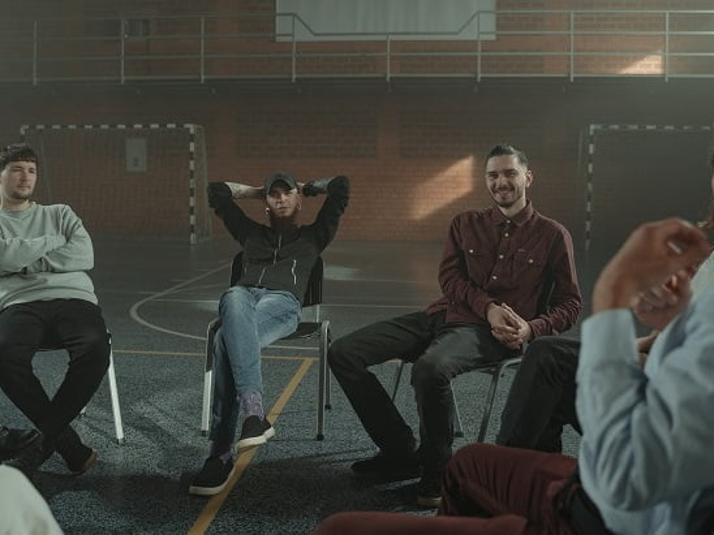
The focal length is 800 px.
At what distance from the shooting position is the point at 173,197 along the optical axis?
15.1 m

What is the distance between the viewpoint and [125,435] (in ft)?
11.5

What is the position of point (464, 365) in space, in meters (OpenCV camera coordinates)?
(0.39, 0.36, 2.92)

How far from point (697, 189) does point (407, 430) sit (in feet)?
42.5

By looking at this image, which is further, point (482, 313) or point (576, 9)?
point (576, 9)

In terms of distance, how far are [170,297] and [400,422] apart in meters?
5.21

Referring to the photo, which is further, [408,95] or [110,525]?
[408,95]

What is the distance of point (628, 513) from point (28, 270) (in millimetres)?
2936

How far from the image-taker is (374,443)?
3.26 m

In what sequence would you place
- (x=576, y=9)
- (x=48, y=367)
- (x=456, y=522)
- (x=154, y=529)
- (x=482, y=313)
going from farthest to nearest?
(x=576, y=9) > (x=48, y=367) > (x=482, y=313) > (x=154, y=529) > (x=456, y=522)

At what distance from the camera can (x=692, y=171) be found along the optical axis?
1432cm

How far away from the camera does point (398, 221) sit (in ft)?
48.4

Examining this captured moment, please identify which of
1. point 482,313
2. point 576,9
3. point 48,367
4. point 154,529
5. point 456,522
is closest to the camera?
point 456,522

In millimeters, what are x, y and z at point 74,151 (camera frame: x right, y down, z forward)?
(-5403, -2221, 15135)

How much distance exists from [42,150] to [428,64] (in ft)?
24.3

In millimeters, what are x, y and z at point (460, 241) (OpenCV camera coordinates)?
(435, -110, 3352)

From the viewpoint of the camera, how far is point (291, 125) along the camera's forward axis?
14.6m

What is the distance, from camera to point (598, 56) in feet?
45.3

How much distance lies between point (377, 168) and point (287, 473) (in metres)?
11.9

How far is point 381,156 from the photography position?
1463 centimetres

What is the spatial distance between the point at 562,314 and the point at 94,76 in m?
13.5

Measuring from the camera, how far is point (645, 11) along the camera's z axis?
43.8 feet

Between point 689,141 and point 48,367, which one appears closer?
point 48,367
